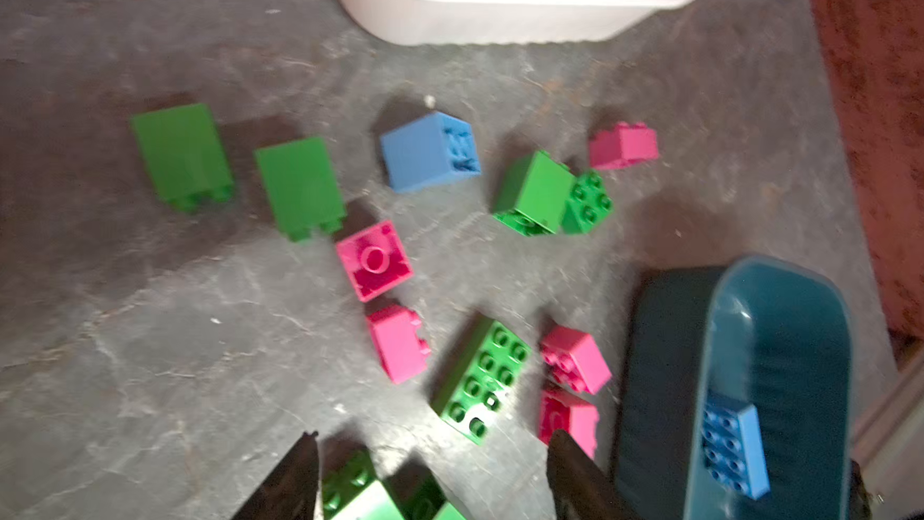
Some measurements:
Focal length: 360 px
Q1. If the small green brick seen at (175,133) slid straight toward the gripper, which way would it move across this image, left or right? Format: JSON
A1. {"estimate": "right"}

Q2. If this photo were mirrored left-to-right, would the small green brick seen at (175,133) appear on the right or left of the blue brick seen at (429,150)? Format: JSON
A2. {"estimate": "right"}

